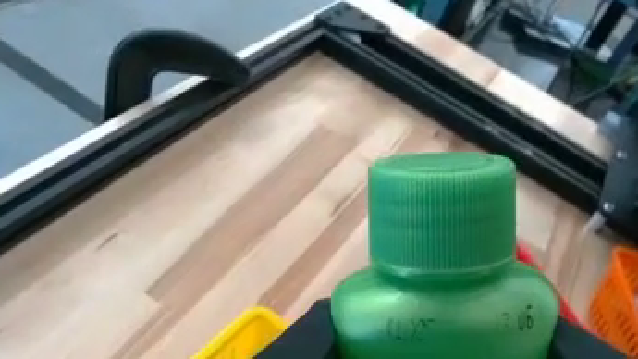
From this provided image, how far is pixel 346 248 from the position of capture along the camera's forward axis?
410 mm

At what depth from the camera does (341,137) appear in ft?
1.63

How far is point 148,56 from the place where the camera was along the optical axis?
44.9 centimetres

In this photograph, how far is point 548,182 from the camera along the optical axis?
531 mm

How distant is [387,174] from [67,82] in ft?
5.49

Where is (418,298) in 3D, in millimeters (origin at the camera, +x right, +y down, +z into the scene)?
(14, 17, 82)

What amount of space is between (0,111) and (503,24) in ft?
6.19

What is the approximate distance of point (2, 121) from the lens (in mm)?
1445

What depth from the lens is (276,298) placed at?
363 mm

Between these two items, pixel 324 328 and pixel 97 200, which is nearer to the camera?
pixel 324 328

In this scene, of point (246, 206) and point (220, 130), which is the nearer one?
point (246, 206)

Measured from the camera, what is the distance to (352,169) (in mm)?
474

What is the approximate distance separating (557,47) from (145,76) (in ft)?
7.84

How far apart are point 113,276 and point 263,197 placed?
0.388 feet

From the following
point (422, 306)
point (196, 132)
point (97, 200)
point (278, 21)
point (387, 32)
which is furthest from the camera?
point (278, 21)

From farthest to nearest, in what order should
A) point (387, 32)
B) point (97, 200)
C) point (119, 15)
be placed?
point (119, 15) > point (387, 32) > point (97, 200)

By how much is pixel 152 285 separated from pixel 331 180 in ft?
0.54

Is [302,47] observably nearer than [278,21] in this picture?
Yes

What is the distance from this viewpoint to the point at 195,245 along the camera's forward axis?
1.231 ft

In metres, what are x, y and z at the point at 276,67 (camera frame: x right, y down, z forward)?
(-0.034, -0.094, 0.526)

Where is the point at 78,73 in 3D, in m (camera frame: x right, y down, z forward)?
(-0.616, -0.270, 1.649)

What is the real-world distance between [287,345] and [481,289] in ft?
0.09

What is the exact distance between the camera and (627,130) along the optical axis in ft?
2.02
